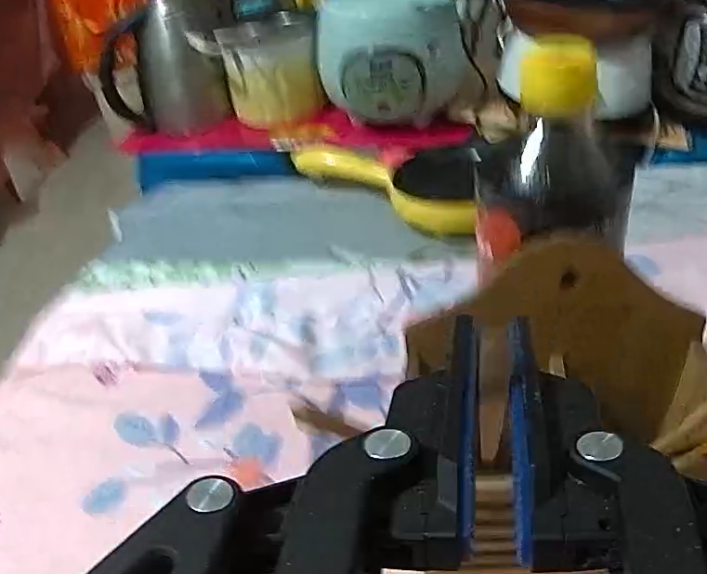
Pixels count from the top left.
What distance is point (x=411, y=95) from the camera at?
A) 733 millimetres
B) 194 millimetres
C) 377 millimetres
D) 100 millimetres
A) 733 millimetres
Point (x=288, y=195) — depth?
A) 1070 millimetres
B) 712 millimetres
B) 712 millimetres
Tell me the distance from the viewpoint to point (x=89, y=309).
A) 243 millimetres
B) 1171 millimetres
C) 533 millimetres
D) 111 millimetres
C) 533 millimetres
need distance point (x=411, y=95) to point (x=190, y=453)
A) 1136 millimetres
B) 784 millimetres
C) 542 millimetres
D) 374 millimetres
C) 542 millimetres
